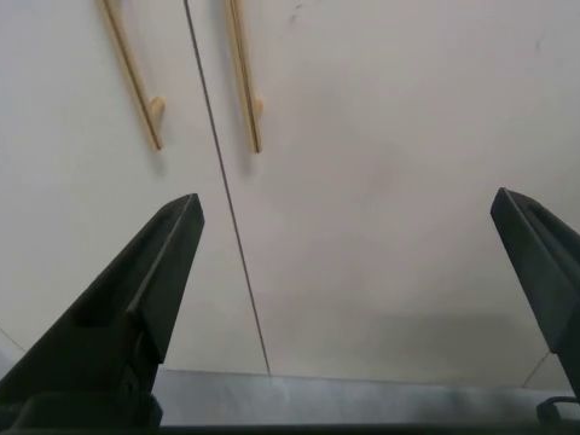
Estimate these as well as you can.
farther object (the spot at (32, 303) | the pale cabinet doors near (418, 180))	spot at (32, 303)
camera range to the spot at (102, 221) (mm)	417
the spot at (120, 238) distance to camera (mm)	434
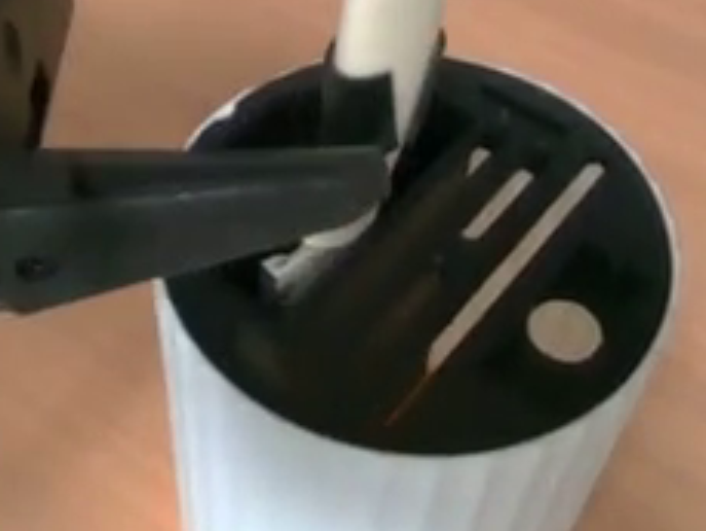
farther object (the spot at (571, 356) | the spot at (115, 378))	spot at (115, 378)
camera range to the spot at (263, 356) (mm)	265
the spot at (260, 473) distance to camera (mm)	281
